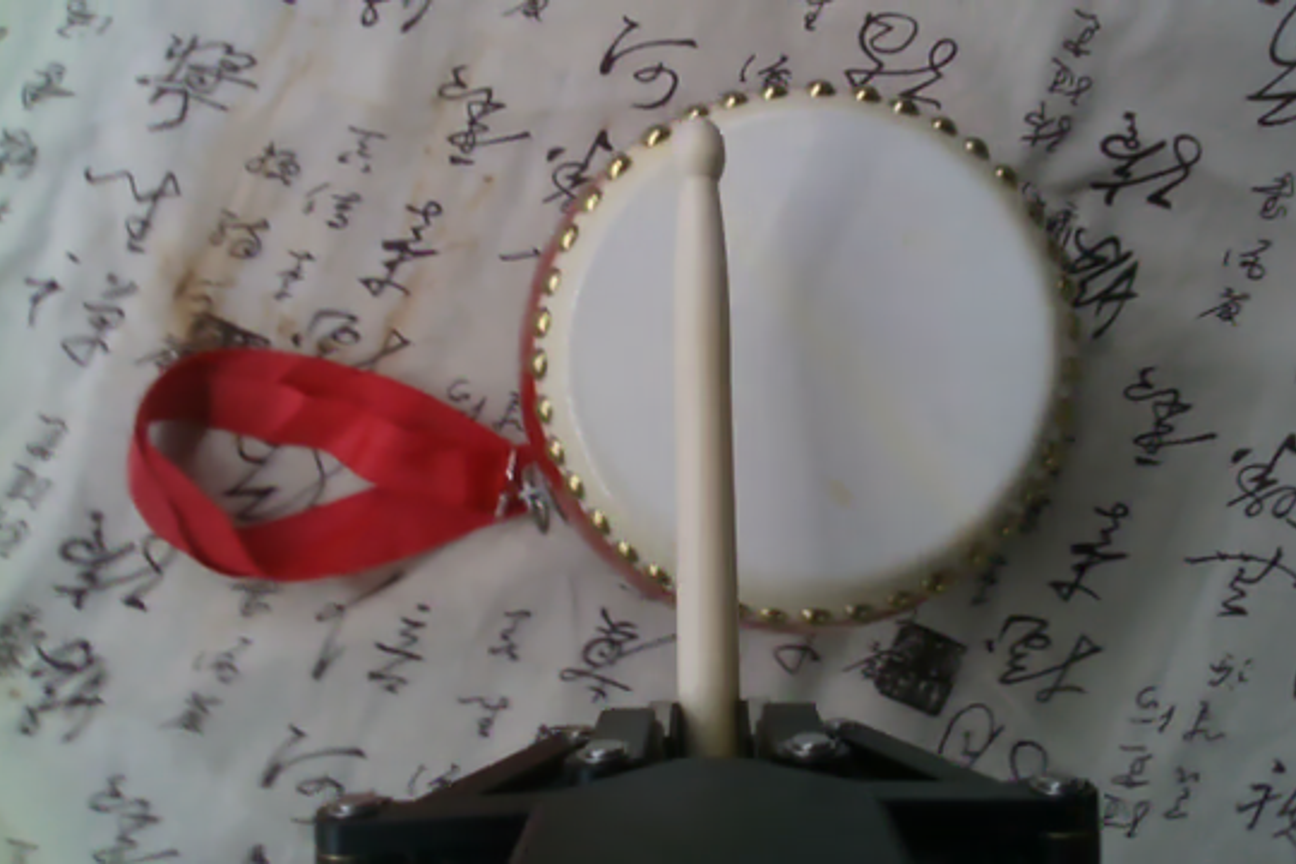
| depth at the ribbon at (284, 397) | 416 millimeters. |
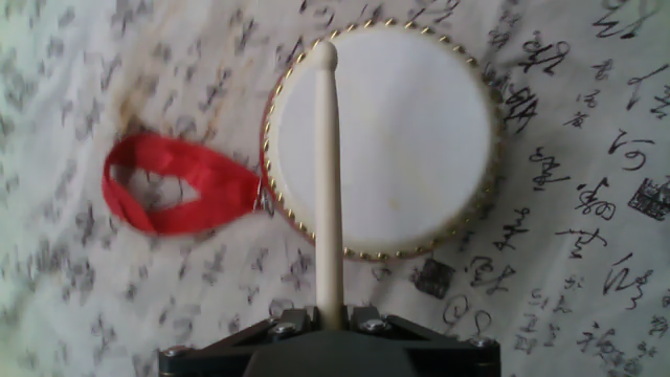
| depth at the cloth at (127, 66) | 437 millimeters. |
